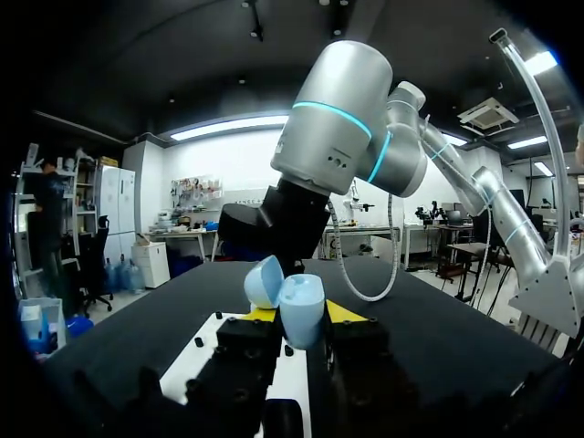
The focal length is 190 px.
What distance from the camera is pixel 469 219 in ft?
8.40

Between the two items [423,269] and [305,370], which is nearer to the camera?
[305,370]

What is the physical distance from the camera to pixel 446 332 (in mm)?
198

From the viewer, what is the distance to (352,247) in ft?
10.07

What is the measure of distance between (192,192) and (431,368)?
3761 millimetres

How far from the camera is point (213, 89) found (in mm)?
2360

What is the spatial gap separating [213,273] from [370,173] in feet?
1.78

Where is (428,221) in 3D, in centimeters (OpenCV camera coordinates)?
(190.2, -13.3, 254.7)

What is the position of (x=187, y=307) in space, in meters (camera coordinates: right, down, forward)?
(-0.237, 0.157, 0.311)

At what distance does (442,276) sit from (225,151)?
4117mm

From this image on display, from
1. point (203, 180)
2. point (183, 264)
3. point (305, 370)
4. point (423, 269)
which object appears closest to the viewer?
point (305, 370)

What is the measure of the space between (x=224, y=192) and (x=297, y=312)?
338.4cm

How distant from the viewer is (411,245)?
3.22 m

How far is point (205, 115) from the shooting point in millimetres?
2583

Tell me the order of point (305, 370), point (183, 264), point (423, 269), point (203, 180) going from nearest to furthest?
point (305, 370), point (183, 264), point (423, 269), point (203, 180)

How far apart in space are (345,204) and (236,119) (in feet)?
7.00

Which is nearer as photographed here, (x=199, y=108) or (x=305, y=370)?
(x=305, y=370)

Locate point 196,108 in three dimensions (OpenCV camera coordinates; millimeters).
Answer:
(-1946, -2178, 2522)

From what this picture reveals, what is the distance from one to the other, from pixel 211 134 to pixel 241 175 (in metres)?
1.15

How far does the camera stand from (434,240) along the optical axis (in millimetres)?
3162

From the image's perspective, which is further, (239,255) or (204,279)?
(239,255)

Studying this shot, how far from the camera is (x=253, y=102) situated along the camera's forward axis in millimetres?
2618

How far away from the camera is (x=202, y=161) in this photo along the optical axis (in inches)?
121.16
